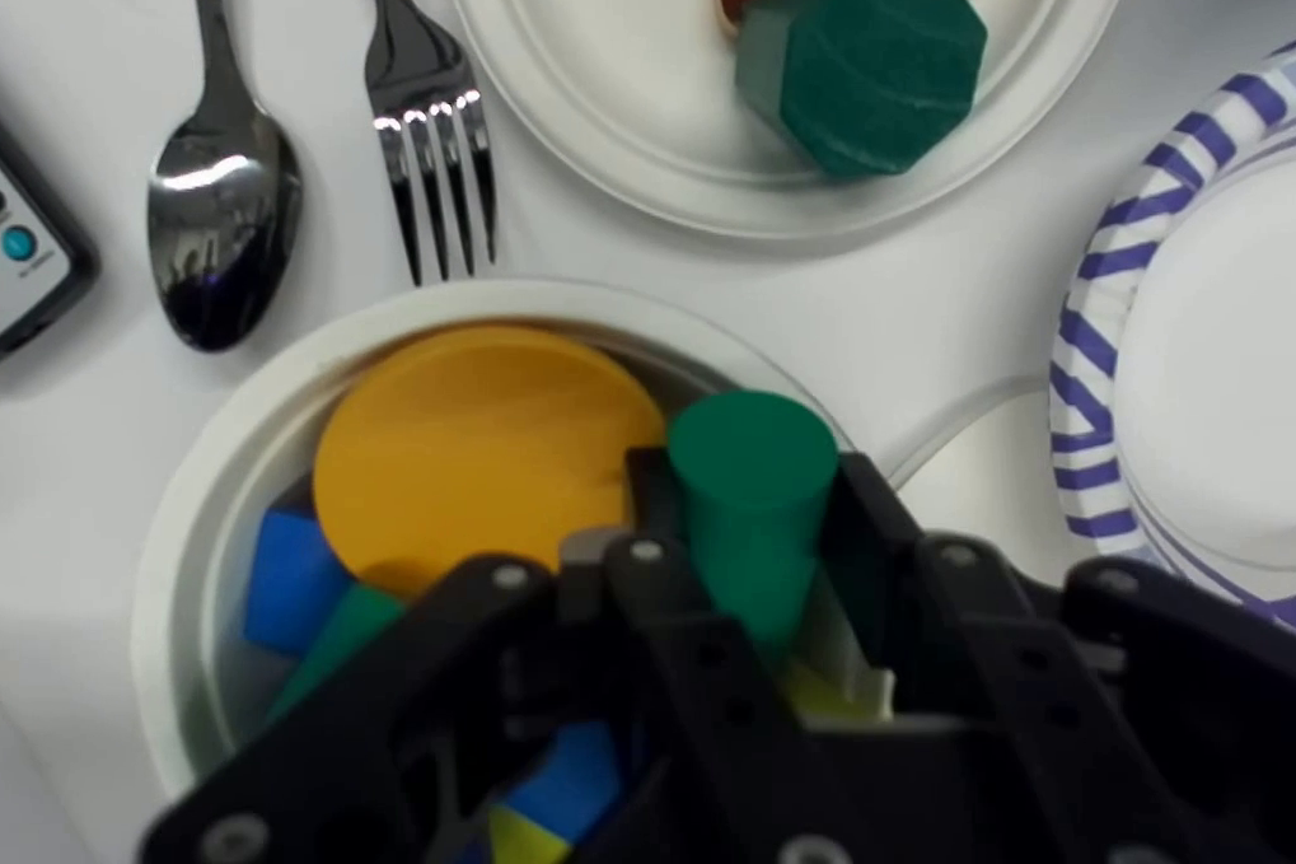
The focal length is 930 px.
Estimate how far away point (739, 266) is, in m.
0.223
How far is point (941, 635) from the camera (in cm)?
10.9
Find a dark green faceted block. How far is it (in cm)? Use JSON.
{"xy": [874, 68], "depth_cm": 16.8}
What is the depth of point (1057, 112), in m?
0.215
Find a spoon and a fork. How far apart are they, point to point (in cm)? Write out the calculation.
Spoon: pixel (227, 214), depth ≈ 20.4 cm
Fork: pixel (427, 115), depth ≈ 21.5 cm
Gap across the image ≈ 4.9 cm
Depth gap = 21.5 - 20.4 = 1.1 cm
Distance = √(gap across the image² + depth gap²) = √(4.9² + 1.1²) = 5.0 cm
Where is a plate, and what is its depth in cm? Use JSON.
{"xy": [606, 115], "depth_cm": 21.1}
